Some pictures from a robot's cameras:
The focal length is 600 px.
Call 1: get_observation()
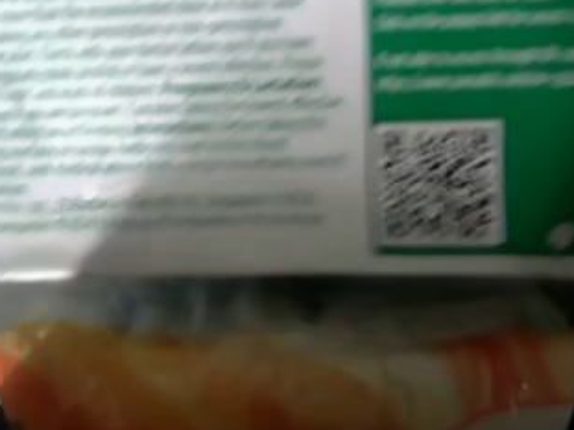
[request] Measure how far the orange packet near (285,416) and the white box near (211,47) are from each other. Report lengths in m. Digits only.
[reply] 0.045
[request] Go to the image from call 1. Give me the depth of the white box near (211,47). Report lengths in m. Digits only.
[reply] 0.076
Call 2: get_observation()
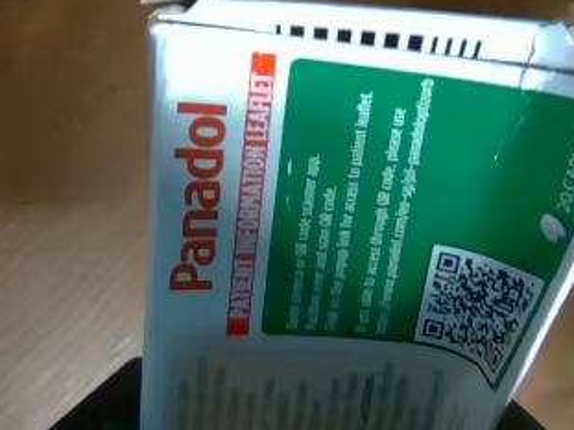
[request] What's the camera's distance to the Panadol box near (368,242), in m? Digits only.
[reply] 0.066
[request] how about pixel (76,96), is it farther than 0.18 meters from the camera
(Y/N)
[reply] Y
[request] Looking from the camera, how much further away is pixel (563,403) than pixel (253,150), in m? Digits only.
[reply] 0.294
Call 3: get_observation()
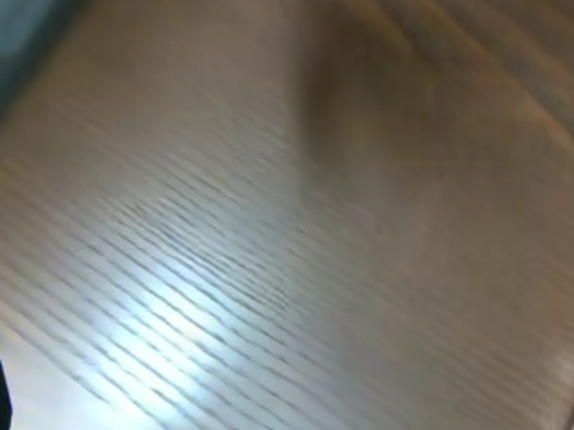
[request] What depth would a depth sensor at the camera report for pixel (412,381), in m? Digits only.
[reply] 0.238
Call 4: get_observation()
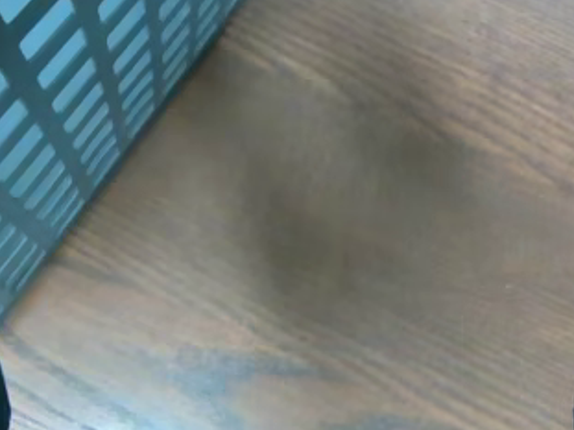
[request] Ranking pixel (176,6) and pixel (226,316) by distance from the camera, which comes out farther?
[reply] pixel (226,316)
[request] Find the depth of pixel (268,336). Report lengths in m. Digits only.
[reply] 0.389
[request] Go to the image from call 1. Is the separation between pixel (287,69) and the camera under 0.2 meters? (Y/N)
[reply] Y
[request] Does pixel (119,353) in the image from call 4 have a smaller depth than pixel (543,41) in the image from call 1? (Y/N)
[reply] N
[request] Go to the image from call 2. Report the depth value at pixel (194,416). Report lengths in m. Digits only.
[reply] 0.072
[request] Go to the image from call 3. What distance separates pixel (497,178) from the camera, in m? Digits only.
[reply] 0.226
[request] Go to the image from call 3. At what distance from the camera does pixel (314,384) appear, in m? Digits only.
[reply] 0.241
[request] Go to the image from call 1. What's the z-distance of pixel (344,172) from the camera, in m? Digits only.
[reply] 0.079
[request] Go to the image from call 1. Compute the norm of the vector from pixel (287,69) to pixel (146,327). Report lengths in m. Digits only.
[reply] 0.036
